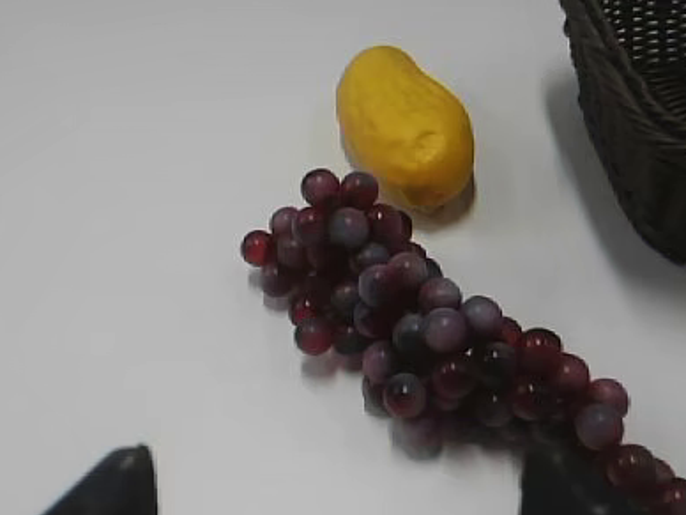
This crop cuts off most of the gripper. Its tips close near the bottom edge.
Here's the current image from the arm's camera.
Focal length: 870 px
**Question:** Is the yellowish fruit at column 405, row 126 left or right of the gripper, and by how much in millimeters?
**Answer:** 42 to the right

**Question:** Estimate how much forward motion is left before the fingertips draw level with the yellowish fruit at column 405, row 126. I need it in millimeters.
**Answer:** 349

